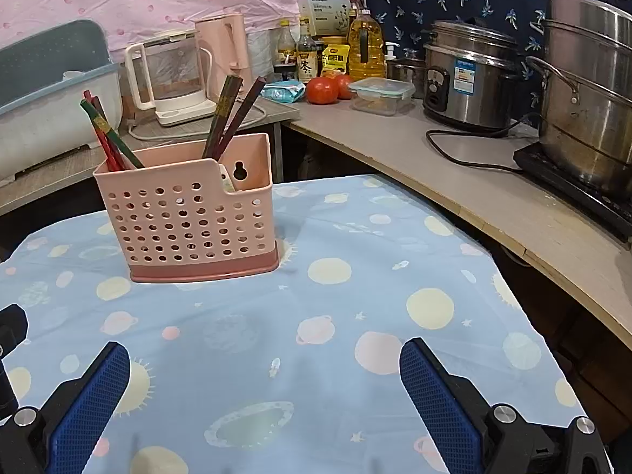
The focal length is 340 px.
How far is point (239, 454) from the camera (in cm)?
22.4
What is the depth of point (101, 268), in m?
0.42
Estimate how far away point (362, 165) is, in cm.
61.6
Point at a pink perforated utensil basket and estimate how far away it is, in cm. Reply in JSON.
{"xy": [177, 224], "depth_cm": 34.6}
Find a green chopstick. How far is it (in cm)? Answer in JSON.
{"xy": [88, 106], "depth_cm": 24.2}
